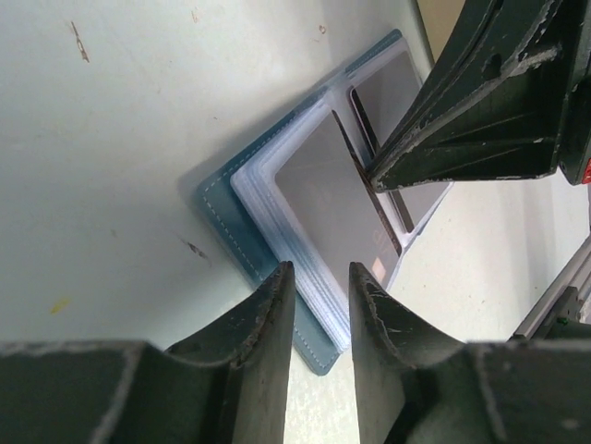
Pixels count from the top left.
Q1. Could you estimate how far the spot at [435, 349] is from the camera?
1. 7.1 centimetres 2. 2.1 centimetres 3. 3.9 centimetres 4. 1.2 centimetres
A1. 1

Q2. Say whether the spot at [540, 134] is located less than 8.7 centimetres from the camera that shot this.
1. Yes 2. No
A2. 2

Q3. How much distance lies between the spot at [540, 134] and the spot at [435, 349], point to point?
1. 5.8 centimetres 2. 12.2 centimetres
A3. 2

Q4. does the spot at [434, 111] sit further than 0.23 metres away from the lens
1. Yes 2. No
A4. 2

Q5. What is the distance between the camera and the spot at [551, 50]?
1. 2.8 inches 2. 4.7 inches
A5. 2

